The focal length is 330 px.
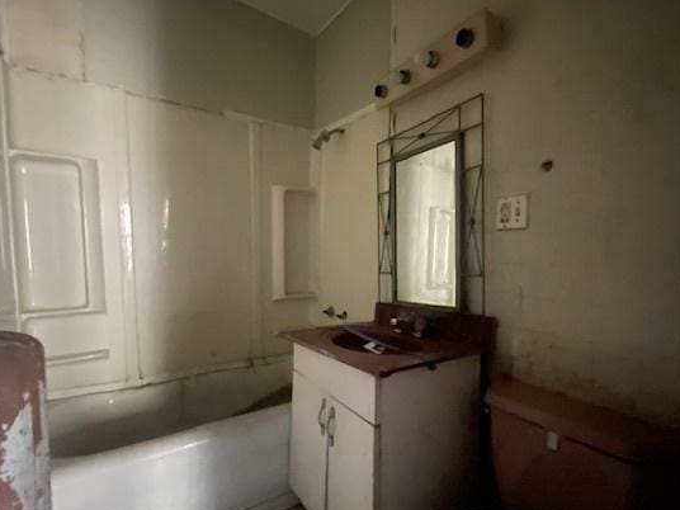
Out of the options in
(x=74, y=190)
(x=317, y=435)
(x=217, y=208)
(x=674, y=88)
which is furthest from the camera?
(x=217, y=208)

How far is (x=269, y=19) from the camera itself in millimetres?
2170

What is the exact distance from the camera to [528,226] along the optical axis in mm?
1083

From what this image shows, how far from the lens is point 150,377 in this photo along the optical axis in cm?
183

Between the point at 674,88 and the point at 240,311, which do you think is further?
the point at 240,311

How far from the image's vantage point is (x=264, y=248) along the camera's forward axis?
7.21 ft

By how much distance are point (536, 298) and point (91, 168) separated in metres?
2.07

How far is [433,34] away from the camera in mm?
1447

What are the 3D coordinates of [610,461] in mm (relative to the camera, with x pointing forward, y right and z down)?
(700, 630, 479)

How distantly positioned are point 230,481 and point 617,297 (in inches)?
58.4

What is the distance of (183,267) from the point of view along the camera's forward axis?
1947mm

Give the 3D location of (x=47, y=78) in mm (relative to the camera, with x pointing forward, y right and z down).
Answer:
(1641, -1328, -802)

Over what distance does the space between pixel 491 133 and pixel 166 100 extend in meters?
1.69

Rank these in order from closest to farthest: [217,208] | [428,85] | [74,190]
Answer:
[428,85]
[74,190]
[217,208]

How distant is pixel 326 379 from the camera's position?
1151 millimetres

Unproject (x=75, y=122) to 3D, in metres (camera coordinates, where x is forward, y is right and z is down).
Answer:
(1.69, -1.26, -0.63)

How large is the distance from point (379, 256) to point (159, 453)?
1.21 metres

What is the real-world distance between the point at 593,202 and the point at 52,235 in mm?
2204

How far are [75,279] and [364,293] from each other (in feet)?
4.73

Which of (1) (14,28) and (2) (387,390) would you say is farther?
(1) (14,28)

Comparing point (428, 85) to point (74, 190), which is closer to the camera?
point (428, 85)

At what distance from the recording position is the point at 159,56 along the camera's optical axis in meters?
1.88

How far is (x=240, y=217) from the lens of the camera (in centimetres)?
211
